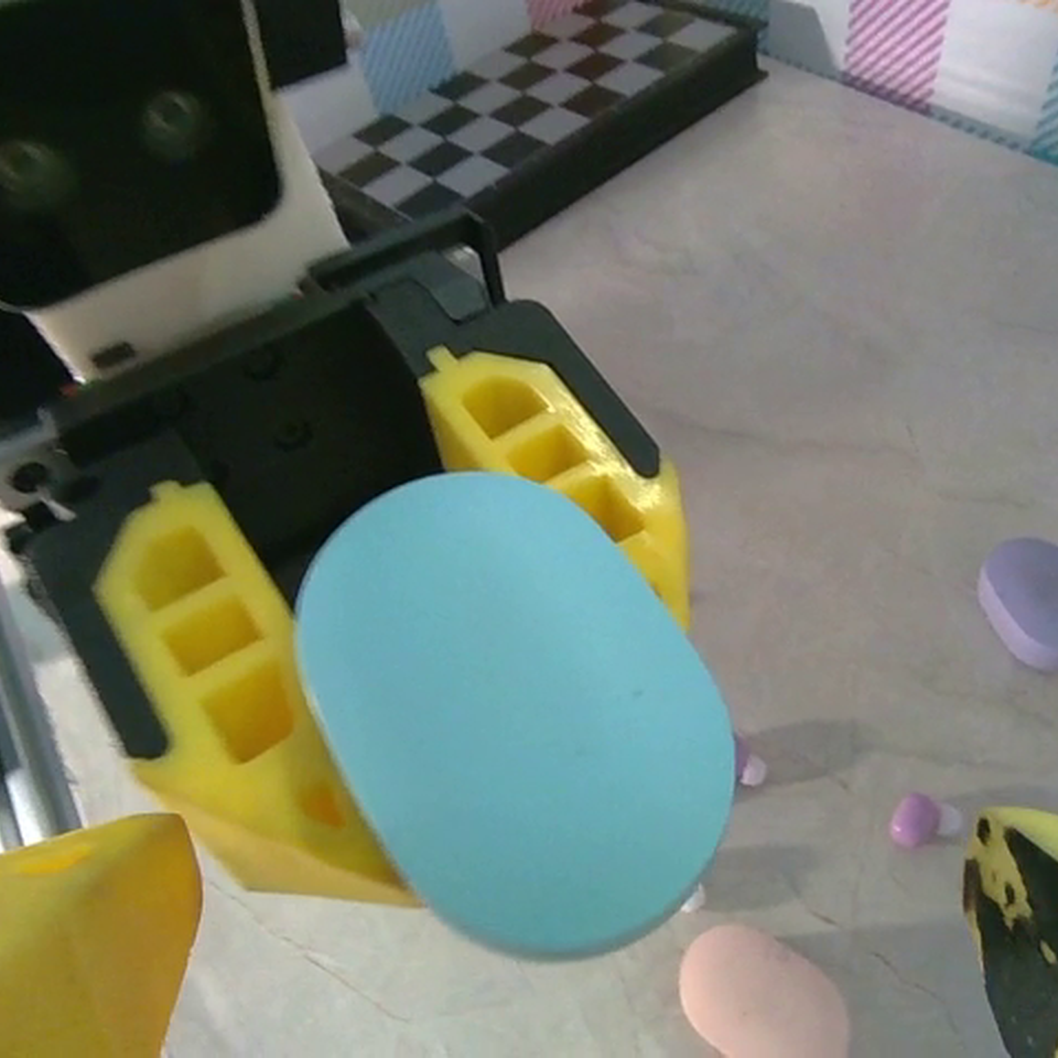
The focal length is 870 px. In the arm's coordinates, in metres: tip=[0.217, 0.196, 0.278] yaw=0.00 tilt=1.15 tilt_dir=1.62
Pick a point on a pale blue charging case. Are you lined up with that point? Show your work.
Pale blue charging case: pixel (534, 730)
Spot straight below the gripper: (578, 858)
Offset right in the image ≈ -0.003 m
Offset up in the image ≈ 0.011 m
Image right, in the arm's axes = (cos(yaw), sin(yaw)) = (cos(0.00), sin(0.00)) = (1.000, 0.000)
Image up, in the arm's axes = (-sin(yaw), cos(yaw)) = (0.000, 1.000)
Move = offset right · image right + offset up · image up = -0.003 · (1.000, 0.000) + 0.011 · (0.000, 1.000) = (-0.003, 0.011) m
Target = tip + move = (0.217, 0.196) + (-0.003, 0.011) = (0.214, 0.207) m
Distance to move = √((-0.003)² + 0.011²) = 0.011 m
Lined up (within 0.02 m)? 0.011 < 0.02, so yes
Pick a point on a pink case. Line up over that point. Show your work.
Pink case: pixel (763, 999)
Spot straight below the gripper: (578, 858)
Offset right in the image ≈ 0.033 m
Offset up in the image ≈ 0.030 m, after correcting for the viewing angle (in raw pixels, the point is below the landing spot)
Image right, in the arm's axes = (cos(yaw), sin(yaw)) = (cos(0.00), sin(0.00)) = (1.000, 0.000)
Image up, in the arm's axes = (-sin(yaw), cos(yaw)) = (0.000, 1.000)
Move = offset right · image right + offset up · image up = 0.033 · (1.000, 0.000) + 0.030 · (0.000, 1.000) = (0.033, 0.030) m
Target = tip + move = (0.217, 0.196) + (0.033, 0.030) = (0.250, 0.226) m
Distance to move = √(0.033² + 0.030²) = 0.045 m
Lined up already (within 0.02 m)? 0.045 ≥ 0.02, so no
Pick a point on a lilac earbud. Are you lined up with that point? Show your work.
Lilac earbud: pixel (918, 823)
Spot straight below the gripper: (578, 858)
Offset right in the image ≈ 0.101 m
Offset up in the image ≈ 0.091 m
Image right, in the arm's axes = (cos(yaw), sin(yaw)) = (cos(0.00), sin(0.00)) = (1.000, 0.000)
Image up, in the arm's axes = (-sin(yaw), cos(yaw)) = (0.000, 1.000)
Move = offset right · image right + offset up · image up = 0.101 · (1.000, 0.000) + 0.091 · (0.000, 1.000) = (0.101, 0.091) m
Target = tip + move = (0.217, 0.196) + (0.101, 0.091) = (0.318, 0.287) m
Distance to move = √(0.101² + 0.091²) = 0.136 m
Lined up (within 0.02 m)? 0.136 ≥ 0.02, so no
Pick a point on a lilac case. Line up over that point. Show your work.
Lilac case: pixel (1039, 602)
Spot straight below the gripper: (578, 858)
Offset right in the image ≈ 0.169 m
Offset up in the image ≈ 0.174 m
Image right, in the arm's axes = (cos(yaw), sin(yaw)) = (cos(0.00), sin(0.00)) = (1.000, 0.000)
Image up, in the arm's axes = (-sin(yaw), cos(yaw)) = (0.000, 1.000)
Move = offset right · image right + offset up · image up = 0.169 · (1.000, 0.000) + 0.174 · (0.000, 1.000) = (0.169, 0.174) m
Target = tip + move = (0.217, 0.196) + (0.169, 0.174) = (0.386, 0.370) m
Distance to move = √(0.169² + 0.174²) = 0.243 m
Lined up already (within 0.02 m)? 0.243 ≥ 0.02, so no
